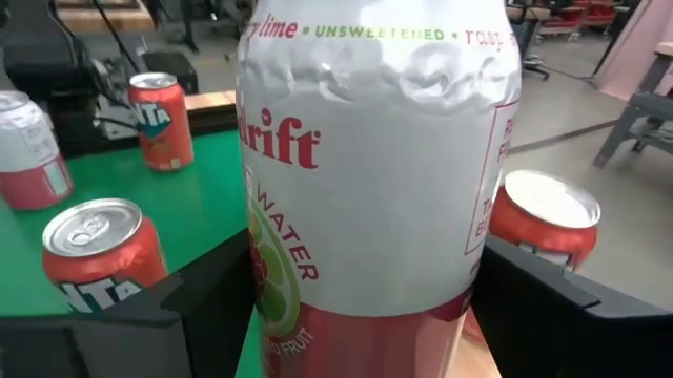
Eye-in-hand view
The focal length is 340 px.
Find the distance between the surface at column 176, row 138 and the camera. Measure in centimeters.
45.3 centimeters
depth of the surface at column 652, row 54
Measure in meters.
3.224 meters
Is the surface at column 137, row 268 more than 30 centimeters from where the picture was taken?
no
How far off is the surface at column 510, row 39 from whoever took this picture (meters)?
0.065 meters
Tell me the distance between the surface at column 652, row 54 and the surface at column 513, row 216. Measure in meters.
4.392 meters
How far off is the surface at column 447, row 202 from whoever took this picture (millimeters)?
65 millimeters
